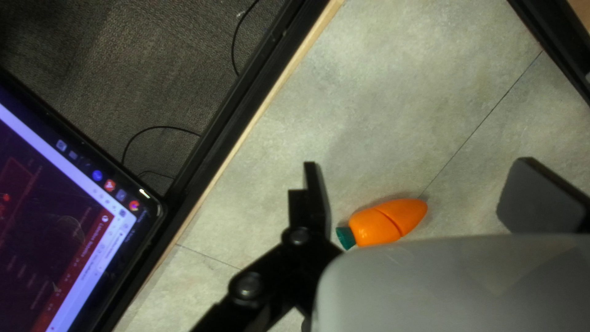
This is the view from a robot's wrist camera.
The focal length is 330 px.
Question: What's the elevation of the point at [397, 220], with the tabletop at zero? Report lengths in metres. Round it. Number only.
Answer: 0.03

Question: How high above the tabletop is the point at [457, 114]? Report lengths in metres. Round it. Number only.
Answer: 0.00

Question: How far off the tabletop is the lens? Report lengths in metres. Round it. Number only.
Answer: 0.23

